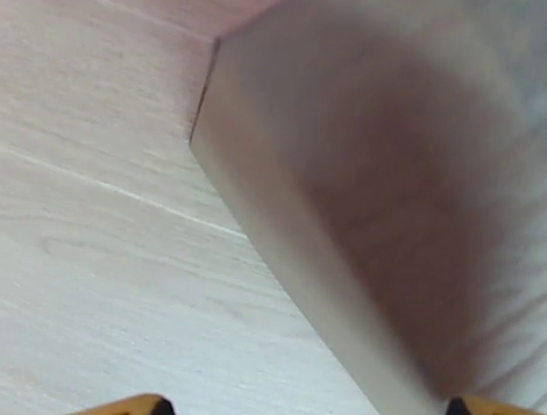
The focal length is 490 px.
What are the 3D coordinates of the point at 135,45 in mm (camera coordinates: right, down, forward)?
(-74, -84, 241)

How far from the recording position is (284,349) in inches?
10.36

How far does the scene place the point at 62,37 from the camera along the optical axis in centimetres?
23.4

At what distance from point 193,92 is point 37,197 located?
10.1 centimetres

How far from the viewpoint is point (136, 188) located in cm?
24.5

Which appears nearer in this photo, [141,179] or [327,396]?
[141,179]

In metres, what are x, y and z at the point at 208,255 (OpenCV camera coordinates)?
(-0.034, 0.025, 0.254)

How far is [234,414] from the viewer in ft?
0.85

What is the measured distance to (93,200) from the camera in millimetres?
242

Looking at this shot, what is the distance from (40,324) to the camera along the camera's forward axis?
0.24 m

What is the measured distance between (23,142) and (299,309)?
17.4 cm

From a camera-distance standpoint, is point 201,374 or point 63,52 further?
point 201,374

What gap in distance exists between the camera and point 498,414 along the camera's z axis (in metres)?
0.08

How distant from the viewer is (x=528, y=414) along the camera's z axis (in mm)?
75

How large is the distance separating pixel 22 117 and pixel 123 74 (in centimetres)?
6.1

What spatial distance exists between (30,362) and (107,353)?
48 millimetres

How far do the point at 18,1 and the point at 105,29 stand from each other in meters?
0.06

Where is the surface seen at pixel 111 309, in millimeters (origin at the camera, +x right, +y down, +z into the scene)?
(-87, 55, 246)

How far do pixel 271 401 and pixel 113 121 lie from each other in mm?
176

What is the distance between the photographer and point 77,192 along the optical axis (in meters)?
0.24
